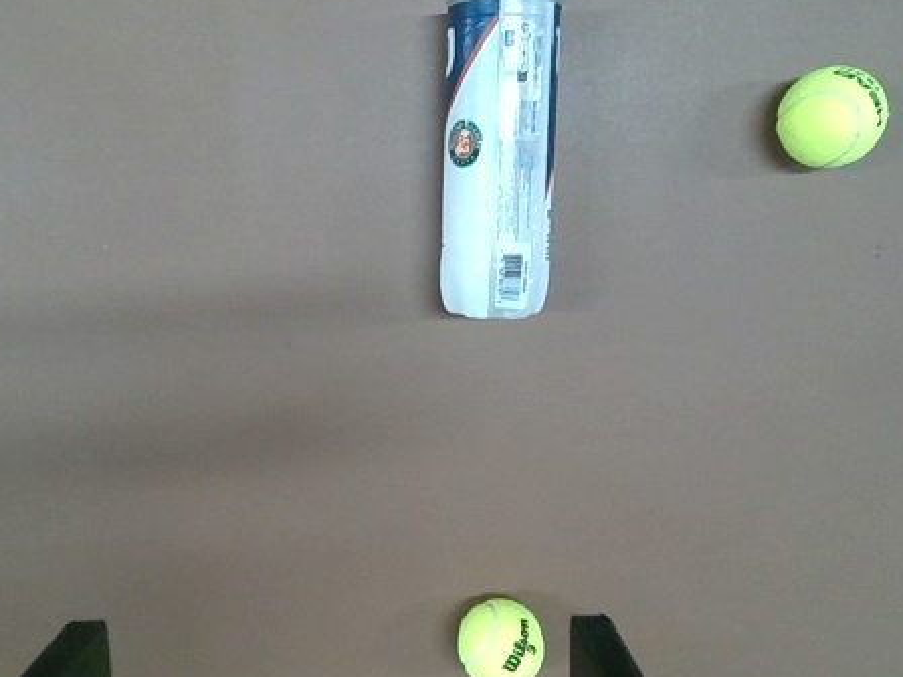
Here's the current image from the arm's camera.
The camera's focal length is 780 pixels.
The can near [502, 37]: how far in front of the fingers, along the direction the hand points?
about 14 in

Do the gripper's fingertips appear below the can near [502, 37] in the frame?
yes

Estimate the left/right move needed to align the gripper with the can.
3 in right

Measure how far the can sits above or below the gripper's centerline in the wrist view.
8 in up

